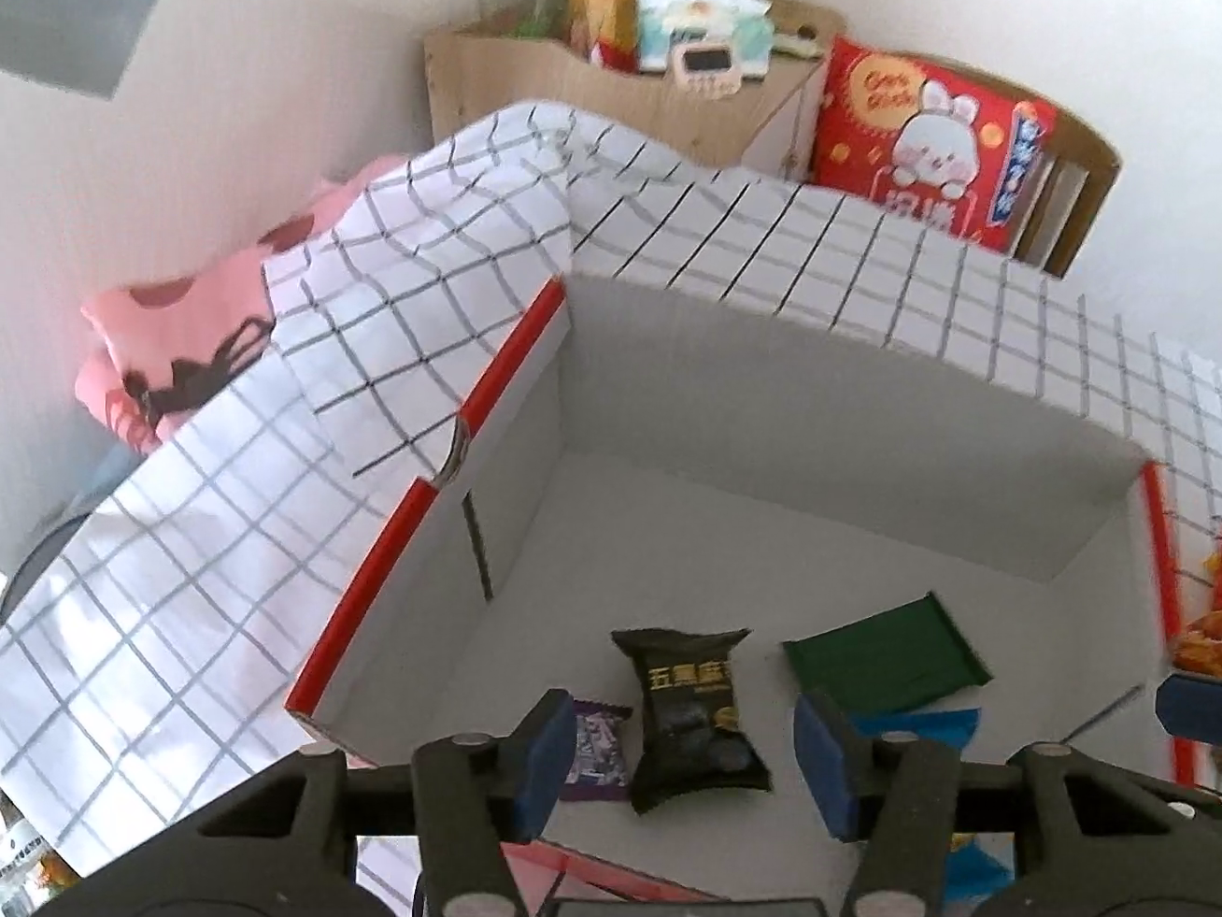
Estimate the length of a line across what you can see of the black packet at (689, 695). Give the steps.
True size ≈ 6.3 cm
Edge pixels: (682, 633), (700, 789)
Apparent size = √((700 − 682)² + (789 − 633)²) = 157 px
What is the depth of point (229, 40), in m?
0.346
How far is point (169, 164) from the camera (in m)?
0.360
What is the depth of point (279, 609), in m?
0.291
